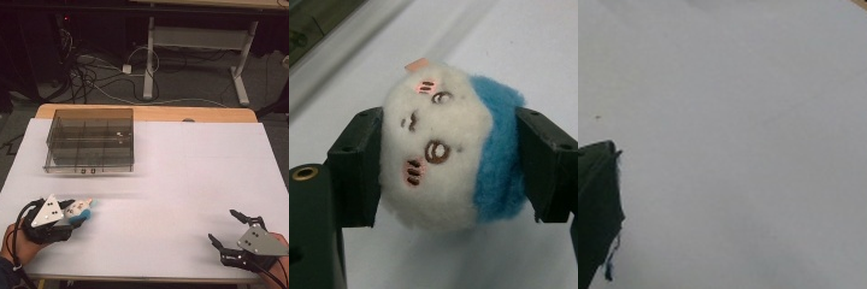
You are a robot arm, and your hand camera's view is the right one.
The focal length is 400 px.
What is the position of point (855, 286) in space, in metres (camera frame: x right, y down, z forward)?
(0.059, 0.064, 0.174)

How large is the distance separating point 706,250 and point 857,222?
86 mm

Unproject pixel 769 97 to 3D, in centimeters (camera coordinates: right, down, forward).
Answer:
(3.1, -3.1, 25.9)

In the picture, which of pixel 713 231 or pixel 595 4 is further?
pixel 595 4

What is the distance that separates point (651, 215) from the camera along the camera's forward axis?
167mm

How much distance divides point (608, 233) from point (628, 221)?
0.238ft

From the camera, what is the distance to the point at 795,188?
0.678 ft

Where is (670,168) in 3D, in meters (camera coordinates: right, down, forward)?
(-0.025, 0.011, 0.189)

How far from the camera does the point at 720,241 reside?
16.9 cm

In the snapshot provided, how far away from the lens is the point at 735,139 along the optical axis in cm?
21.9

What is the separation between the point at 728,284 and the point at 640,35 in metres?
0.175

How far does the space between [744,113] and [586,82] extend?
0.091 m

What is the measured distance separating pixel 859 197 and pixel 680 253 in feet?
0.363

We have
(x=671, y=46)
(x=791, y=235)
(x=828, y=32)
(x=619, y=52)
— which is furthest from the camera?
(x=828, y=32)

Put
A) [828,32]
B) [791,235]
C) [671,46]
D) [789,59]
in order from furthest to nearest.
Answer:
1. [828,32]
2. [789,59]
3. [671,46]
4. [791,235]

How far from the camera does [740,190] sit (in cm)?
19.4

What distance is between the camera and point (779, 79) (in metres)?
0.280

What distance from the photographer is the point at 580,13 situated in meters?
0.258

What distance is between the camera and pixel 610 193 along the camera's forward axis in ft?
0.297

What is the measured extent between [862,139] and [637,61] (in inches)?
6.01

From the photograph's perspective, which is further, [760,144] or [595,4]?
[595,4]

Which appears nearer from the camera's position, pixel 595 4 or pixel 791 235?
pixel 791 235

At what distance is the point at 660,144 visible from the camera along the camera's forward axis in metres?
0.198
